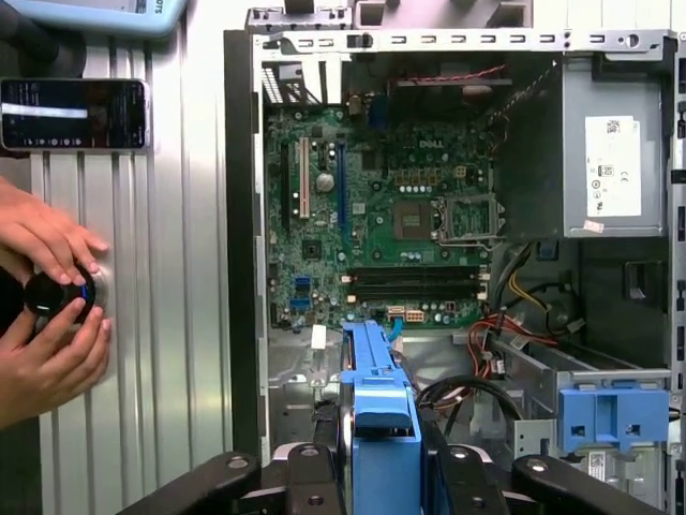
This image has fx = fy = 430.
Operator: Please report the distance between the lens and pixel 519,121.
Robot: Estimated at 40 cm.
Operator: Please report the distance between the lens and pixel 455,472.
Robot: Estimated at 10 cm.
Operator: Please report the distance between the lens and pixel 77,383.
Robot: Estimated at 45 cm.
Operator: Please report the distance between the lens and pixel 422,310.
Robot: Estimated at 46 cm.
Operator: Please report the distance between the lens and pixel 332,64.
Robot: Estimated at 34 cm.
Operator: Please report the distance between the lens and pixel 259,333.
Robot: Estimated at 32 cm.
